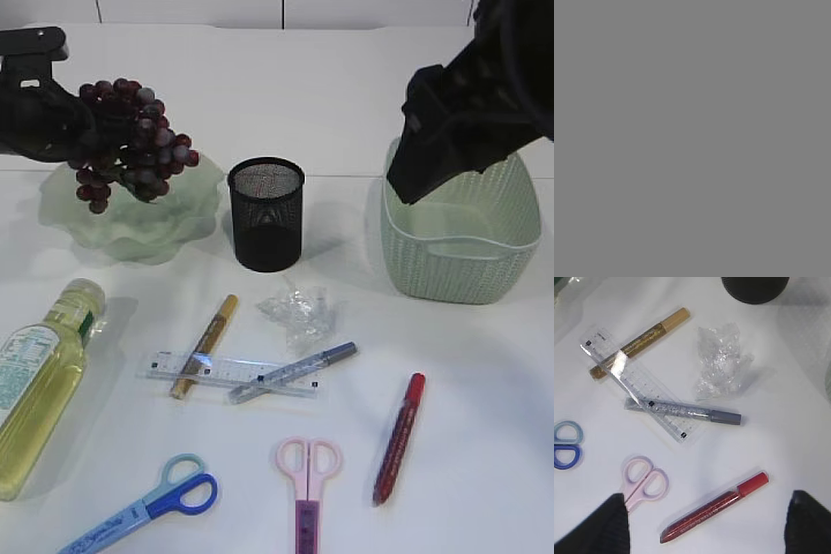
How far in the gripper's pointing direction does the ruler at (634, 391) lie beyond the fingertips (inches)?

10.6 inches

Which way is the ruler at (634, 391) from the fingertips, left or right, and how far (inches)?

Left 2.9 inches

